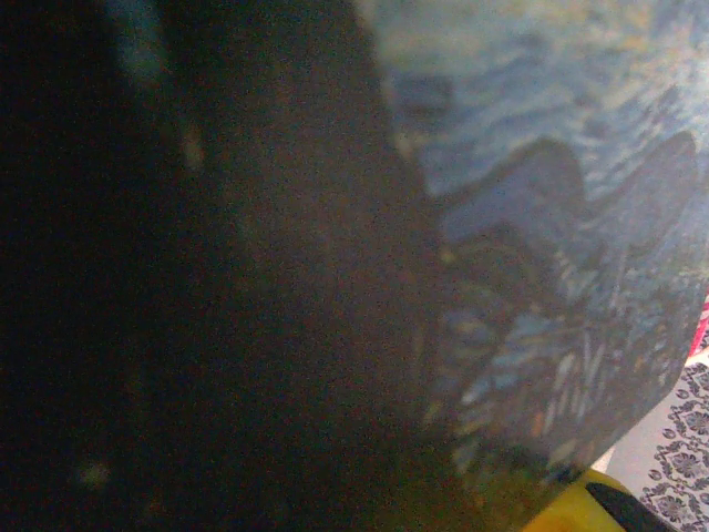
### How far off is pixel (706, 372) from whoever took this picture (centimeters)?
Roughly 60.8 cm.

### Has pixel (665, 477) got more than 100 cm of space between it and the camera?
no

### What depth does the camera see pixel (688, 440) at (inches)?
Its depth is about 23.0 in.

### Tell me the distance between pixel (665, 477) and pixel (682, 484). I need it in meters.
Approximately 0.019 m.

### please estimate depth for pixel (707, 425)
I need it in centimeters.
58.1 cm, roughly.

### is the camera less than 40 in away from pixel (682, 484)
yes

